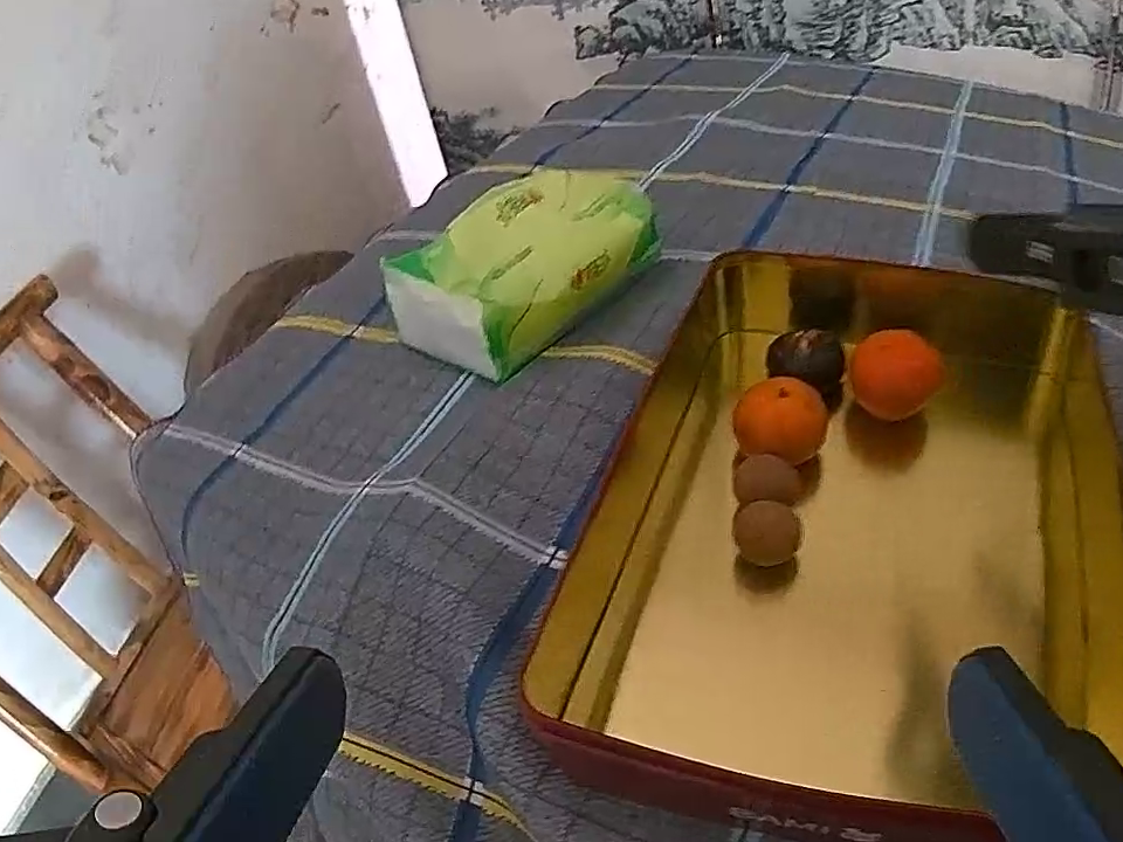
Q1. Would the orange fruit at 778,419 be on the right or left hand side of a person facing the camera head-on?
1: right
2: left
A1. 2

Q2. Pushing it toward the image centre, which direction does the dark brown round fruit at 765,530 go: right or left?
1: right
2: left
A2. 2

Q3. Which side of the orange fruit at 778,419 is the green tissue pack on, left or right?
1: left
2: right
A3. 1

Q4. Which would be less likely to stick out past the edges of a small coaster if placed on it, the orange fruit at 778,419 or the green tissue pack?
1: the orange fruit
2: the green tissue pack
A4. 1

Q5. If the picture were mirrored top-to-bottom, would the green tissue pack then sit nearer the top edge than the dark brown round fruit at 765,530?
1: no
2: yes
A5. 1

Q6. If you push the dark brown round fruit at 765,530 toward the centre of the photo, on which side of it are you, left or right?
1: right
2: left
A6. 1

